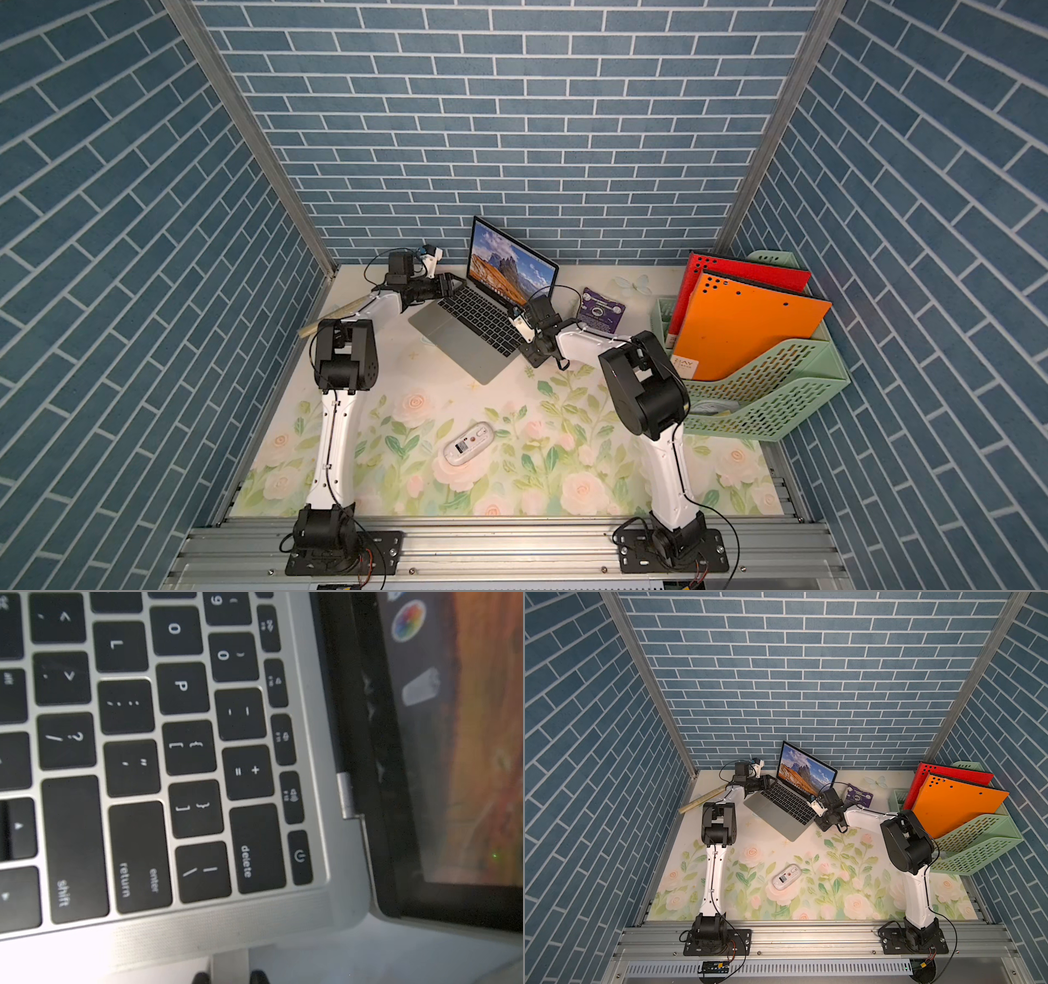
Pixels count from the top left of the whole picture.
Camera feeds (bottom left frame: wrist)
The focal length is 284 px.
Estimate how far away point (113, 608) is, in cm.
8.8
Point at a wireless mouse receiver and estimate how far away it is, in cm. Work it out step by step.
Pixel: (229, 961)
Edges: (210, 971), (249, 969)
Span in the image = √((249 - 210)² + (971 - 969)²) = 39 px
Real span ≈ 1.3 cm
Distance from the camera = focal length × real span / span in the image = 284 × 1.3 / 39 = 9.5 cm
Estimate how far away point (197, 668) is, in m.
0.09
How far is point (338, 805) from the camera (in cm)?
10.0
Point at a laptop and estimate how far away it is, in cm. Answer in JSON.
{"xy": [208, 922], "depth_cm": 8.8}
